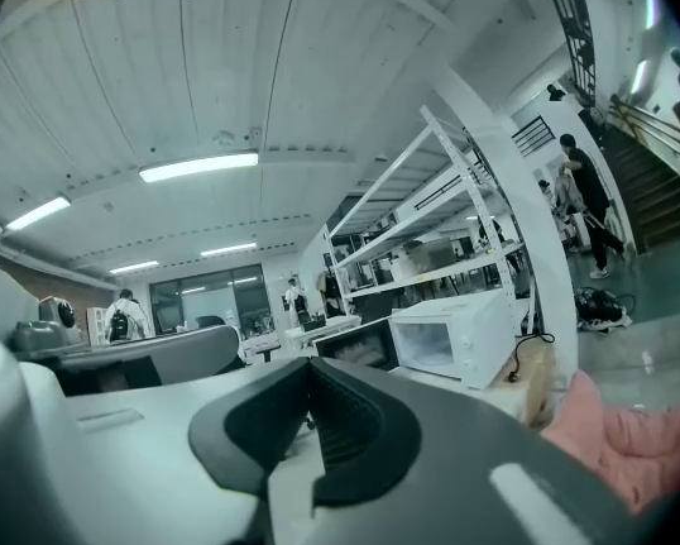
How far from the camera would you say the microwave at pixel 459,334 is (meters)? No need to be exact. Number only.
0.5
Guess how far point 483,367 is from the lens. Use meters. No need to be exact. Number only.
0.5
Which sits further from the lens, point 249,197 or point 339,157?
point 249,197
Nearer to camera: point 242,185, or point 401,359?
point 401,359
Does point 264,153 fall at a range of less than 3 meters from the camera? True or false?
true
